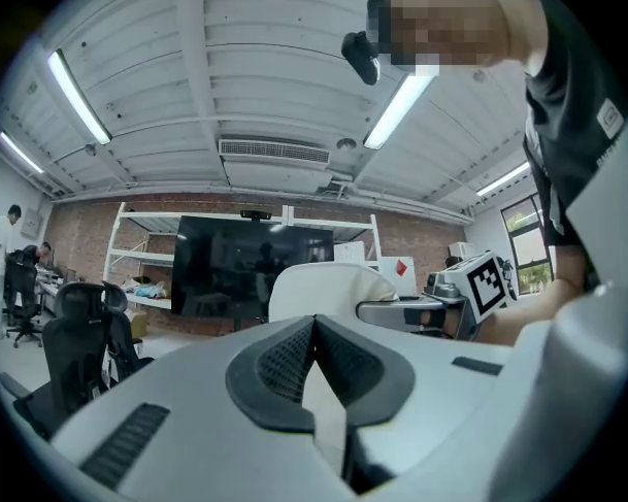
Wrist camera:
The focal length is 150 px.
> dist the spot at pixel (345, 114) to the spot at pixel (440, 132)? Use meters.
1.28
> Quick check: how far is the spot at pixel (306, 114) from the spot at pixel (336, 225)? Use meters.
1.25
> Give an estimate of the distance between the spot at pixel (222, 145) and the spot at pixel (349, 174). Use meters.
1.82
